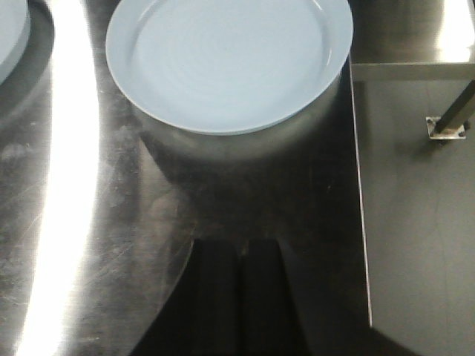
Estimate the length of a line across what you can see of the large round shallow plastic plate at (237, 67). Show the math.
True span ≈ 16.7 cm
Edge pixels: (109, 67), (341, 67)
Span in pixels = 341 - 109 = 232 px
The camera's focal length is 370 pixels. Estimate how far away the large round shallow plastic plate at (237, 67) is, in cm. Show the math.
Distance from the camera = focal length * true span / span in pixels = 370 * 16.7 / 232 = 26.6 cm
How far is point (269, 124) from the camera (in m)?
0.24
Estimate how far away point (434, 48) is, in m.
0.75
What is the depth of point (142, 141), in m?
0.27
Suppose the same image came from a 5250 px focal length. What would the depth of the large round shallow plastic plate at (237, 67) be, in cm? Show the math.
Distance from the camera = focal length * true span / span in pixels = 5250 * 16.7 / 232 = 377.9 cm
